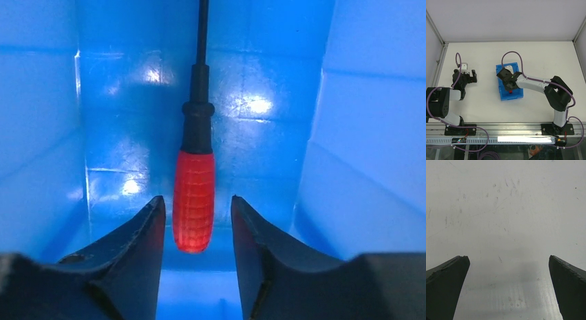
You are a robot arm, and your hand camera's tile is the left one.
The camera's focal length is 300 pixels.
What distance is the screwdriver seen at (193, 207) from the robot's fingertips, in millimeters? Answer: 8 mm
